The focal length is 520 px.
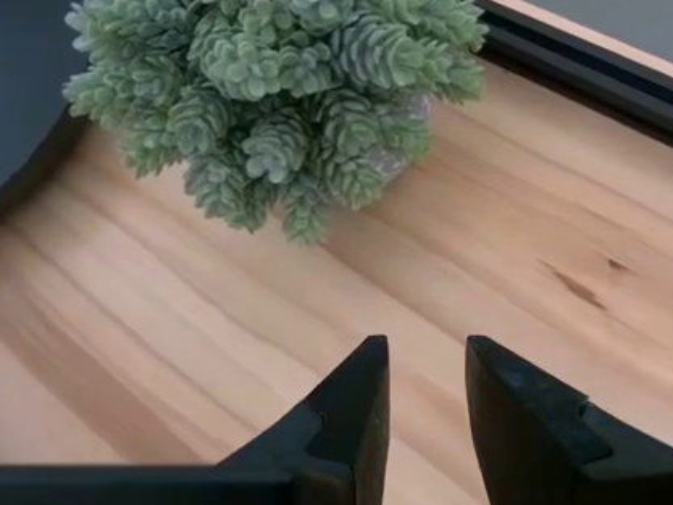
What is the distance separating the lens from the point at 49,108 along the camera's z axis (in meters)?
0.341

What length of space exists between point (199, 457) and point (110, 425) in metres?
0.054

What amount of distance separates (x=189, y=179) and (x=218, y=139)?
0.061ft

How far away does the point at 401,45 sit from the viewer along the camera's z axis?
0.501 feet

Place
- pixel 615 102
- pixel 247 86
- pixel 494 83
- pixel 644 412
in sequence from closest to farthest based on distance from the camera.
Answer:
pixel 247 86, pixel 644 412, pixel 615 102, pixel 494 83

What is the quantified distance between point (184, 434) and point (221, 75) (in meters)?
0.184

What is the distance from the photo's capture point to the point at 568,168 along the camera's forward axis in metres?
0.247

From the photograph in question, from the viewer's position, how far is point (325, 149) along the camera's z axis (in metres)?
0.186

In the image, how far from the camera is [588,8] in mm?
264

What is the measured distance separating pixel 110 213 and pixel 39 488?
30.4cm

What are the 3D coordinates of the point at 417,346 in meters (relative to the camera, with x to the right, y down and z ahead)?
(0.039, 0.044, 0.244)

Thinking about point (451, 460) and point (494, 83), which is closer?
point (451, 460)

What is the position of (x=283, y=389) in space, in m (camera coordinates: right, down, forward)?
(-0.025, 0.067, 0.256)

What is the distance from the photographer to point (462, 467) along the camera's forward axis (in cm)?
22.2

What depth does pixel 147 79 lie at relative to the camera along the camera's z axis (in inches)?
7.14

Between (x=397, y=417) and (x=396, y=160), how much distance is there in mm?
117

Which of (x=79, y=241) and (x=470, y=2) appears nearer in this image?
(x=470, y=2)

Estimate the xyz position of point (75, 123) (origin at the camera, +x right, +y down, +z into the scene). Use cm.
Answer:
(-15.3, -7.6, 32.2)

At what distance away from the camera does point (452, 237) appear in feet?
0.833

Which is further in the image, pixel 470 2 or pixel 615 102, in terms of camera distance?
pixel 615 102

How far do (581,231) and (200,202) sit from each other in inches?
6.70

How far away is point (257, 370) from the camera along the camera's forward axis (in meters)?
0.263

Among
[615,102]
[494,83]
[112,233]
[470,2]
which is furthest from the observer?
[112,233]
